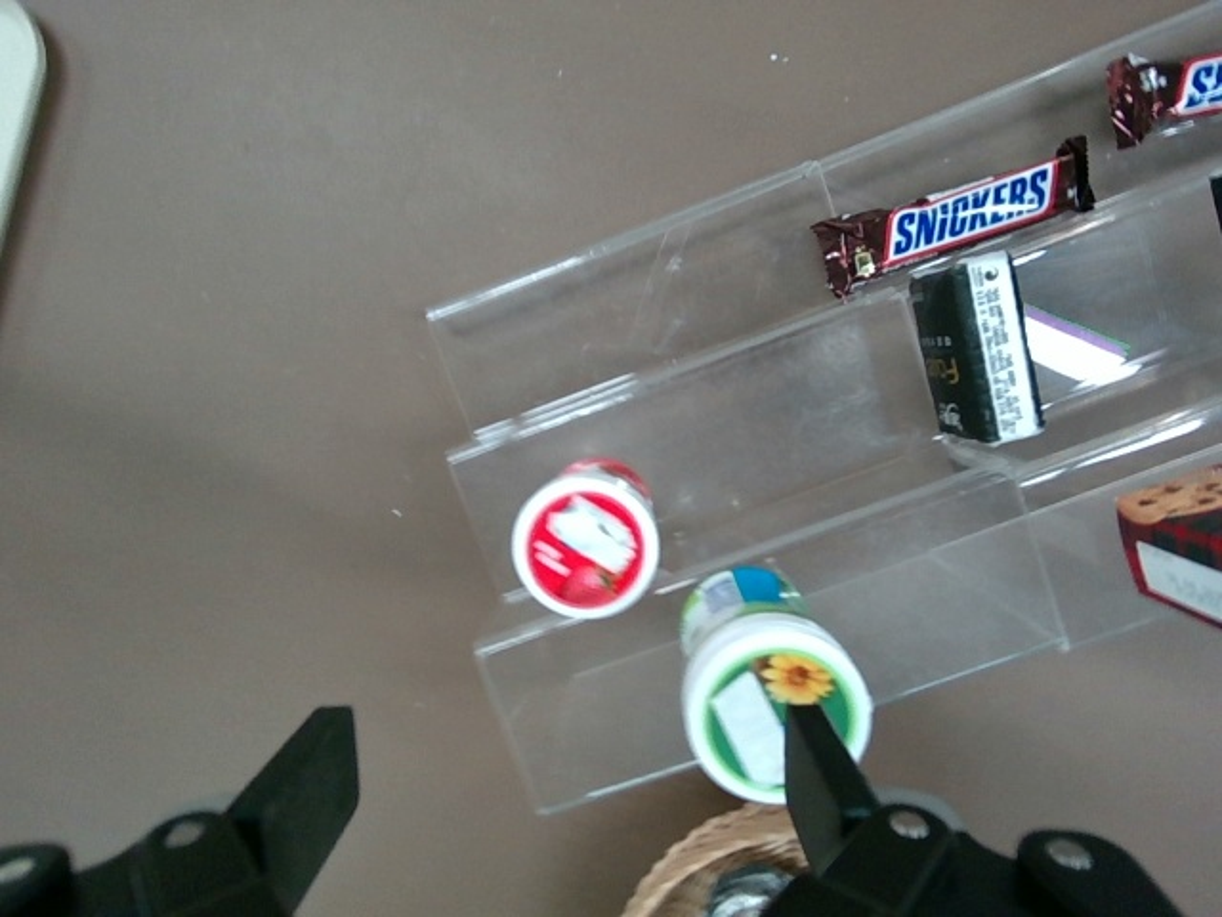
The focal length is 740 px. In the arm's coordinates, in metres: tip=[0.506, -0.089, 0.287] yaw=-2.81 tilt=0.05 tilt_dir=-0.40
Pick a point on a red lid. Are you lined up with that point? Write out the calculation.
Red lid: pixel (585, 539)
Spot straight below the gripper: (609, 570)
Offset right in the picture ~ -0.009 m
Offset up in the picture ~ 0.011 m
Picture right, in the arm's axes = (cos(yaw), sin(yaw)) = (cos(-2.81), sin(-2.81)) = (-0.946, -0.326)
Picture up, in the arm's axes = (-sin(yaw), cos(yaw)) = (0.326, -0.946)
Move = offset right * picture right + offset up * picture up = -0.009 * (-0.946, -0.326) + 0.011 * (0.326, -0.946) = (0.012, -0.007) m
Target = tip + move = (0.506, -0.089) + (0.012, -0.007) = (0.518, -0.096) m
Length of the move = sqrt(0.012**2 + (-0.007)**2) = 0.014 m
Lined up (within 0.02 m)? 0.014 < 0.02, so yes
